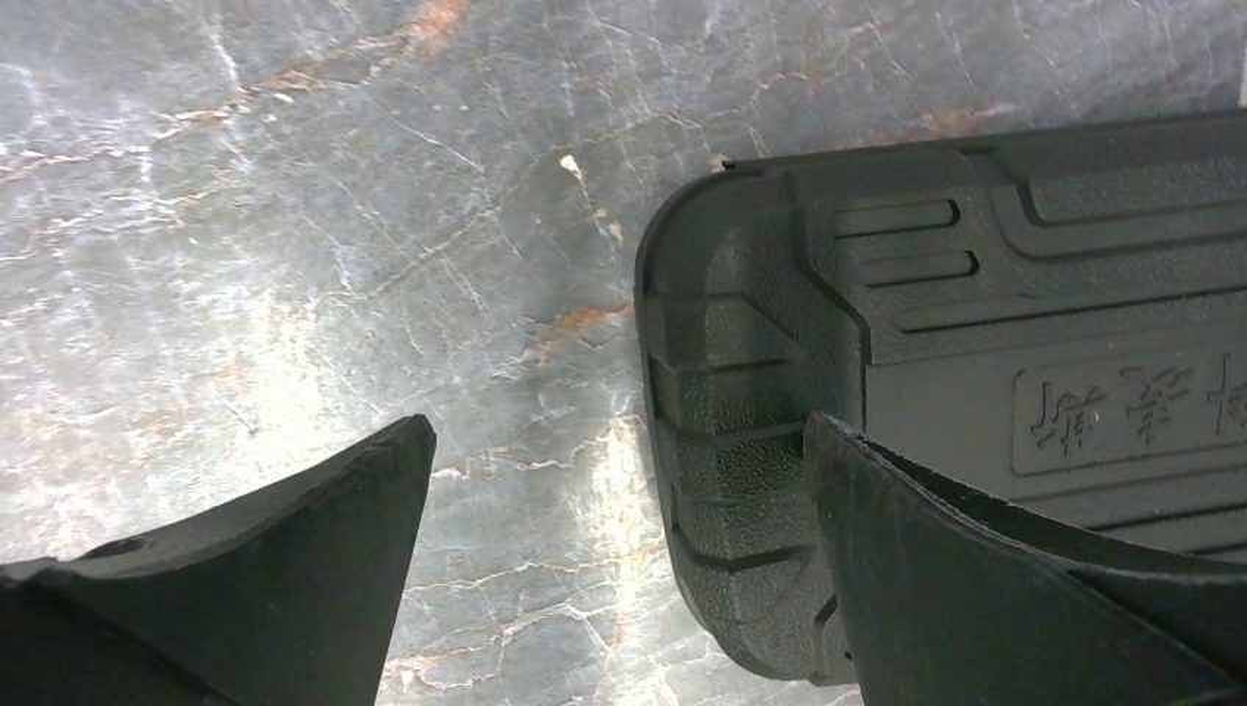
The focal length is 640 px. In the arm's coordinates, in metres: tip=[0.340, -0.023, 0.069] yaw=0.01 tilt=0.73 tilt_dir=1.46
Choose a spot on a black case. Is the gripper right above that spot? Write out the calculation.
Black case: at (968, 293)
Going straight down, the gripper lands at: (597, 376)
Offset right in the picture ≈ 0.083 m
Offset up in the picture ≈ 0.031 m
Picture right, in the arm's axes = (cos(yaw), sin(yaw)) = (cos(0.01), sin(0.01)) = (1.000, 0.010)
Picture up, in the arm's axes = (-sin(yaw), cos(yaw)) = (-0.010, 1.000)
Move = offset right × picture right + offset up × picture up = 0.083 × (1.000, 0.010) + 0.031 × (-0.010, 1.000) = (0.083, 0.032) m
Goal = tip + move = (0.340, -0.023) + (0.083, 0.032) = (0.423, 0.009) m
Distance to move = √(0.083² + 0.032²) = 0.089 m
Lined up (within 0.02 m)? 0.089 ≥ 0.02, so no
